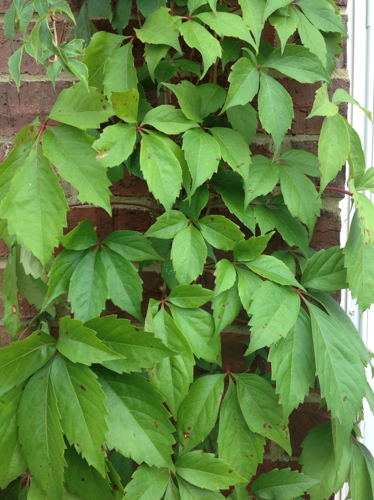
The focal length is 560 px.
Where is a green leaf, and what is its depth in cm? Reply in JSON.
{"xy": [337, 369], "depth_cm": 54.6}
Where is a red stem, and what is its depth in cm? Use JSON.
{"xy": [122, 203], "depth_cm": 66.2}
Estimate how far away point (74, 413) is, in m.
0.512
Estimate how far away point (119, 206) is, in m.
0.665
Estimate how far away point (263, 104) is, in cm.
54.3
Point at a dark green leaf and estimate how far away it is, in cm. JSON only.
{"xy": [81, 409], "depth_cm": 51.1}
